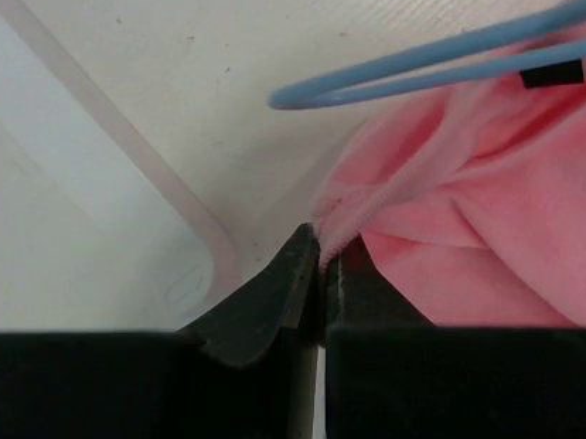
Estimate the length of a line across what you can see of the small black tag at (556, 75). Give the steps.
Actual size ≈ 1.8 cm
Edge pixels: (522, 82), (582, 70)
Size in pixels = √((582 - 522)² + (82 - 70)²) = 61 px
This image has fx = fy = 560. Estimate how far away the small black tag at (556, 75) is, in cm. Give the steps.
Distance from the camera = focal length · actual size / size in pixels = 560 · 1.8 / 61 = 16.5 cm
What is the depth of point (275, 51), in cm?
20.4
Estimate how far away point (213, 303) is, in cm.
20.2
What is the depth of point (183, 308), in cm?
19.9
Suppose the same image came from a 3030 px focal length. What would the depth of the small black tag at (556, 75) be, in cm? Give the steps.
Distance from the camera = focal length · actual size / size in pixels = 3030 · 1.8 / 61 = 89.4 cm
